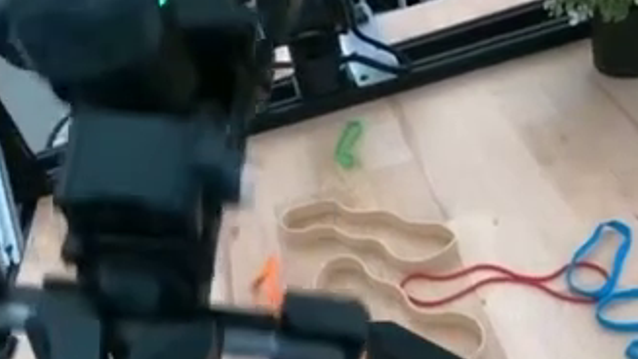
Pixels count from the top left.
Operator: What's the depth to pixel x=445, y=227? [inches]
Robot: 20.9
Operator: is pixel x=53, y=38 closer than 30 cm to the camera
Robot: Yes
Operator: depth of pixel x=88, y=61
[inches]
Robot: 7.7
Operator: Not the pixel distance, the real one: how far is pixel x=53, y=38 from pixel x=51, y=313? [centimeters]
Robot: 9.6
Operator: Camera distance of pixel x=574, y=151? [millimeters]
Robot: 585
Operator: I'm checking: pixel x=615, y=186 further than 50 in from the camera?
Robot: No
